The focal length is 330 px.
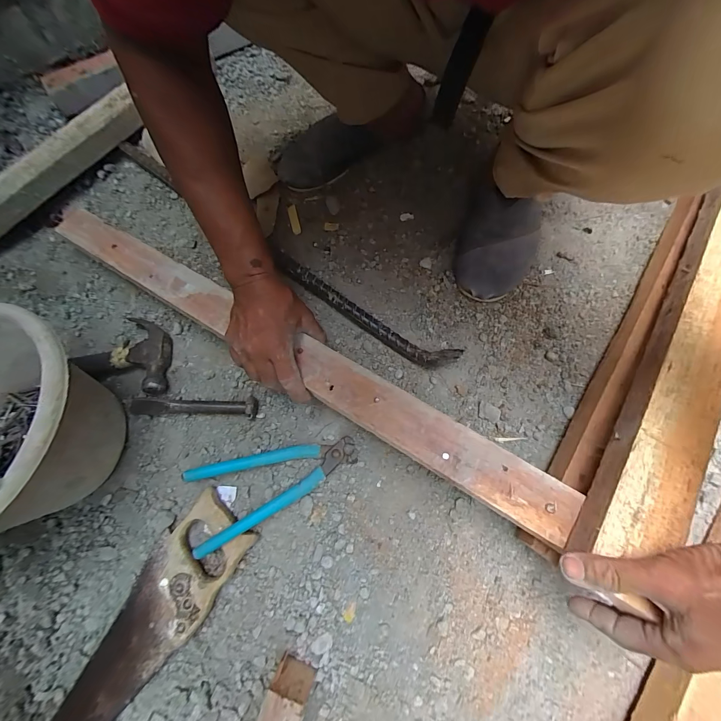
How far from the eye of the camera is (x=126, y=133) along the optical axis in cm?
59.9

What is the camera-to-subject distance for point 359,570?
0.40 meters

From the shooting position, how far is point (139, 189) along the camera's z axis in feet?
1.95

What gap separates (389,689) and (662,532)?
319mm

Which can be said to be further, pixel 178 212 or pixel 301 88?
pixel 301 88

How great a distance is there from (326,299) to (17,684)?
0.63m

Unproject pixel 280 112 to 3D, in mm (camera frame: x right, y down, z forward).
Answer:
(-153, -477, 640)

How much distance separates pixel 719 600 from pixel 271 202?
0.67m

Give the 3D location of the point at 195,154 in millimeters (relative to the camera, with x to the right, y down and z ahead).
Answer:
(-164, -205, 331)

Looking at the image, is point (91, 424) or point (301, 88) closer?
point (91, 424)

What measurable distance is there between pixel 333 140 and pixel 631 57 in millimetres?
505

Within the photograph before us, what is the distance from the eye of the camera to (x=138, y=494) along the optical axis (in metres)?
0.46

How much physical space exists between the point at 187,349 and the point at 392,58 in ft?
1.63

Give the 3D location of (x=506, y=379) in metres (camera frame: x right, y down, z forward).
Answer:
(0.201, 0.026, 0.457)

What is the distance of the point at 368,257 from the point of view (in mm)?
527

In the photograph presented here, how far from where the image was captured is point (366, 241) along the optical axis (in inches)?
21.44

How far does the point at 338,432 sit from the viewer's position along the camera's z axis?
448 mm

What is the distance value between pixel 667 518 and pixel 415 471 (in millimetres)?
239

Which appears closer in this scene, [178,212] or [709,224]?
[709,224]

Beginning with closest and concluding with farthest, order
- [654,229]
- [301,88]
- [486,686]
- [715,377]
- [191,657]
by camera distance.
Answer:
[715,377], [486,686], [191,657], [654,229], [301,88]

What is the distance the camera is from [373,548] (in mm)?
404

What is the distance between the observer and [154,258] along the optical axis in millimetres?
497

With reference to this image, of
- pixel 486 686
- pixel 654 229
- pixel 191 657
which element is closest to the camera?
pixel 486 686
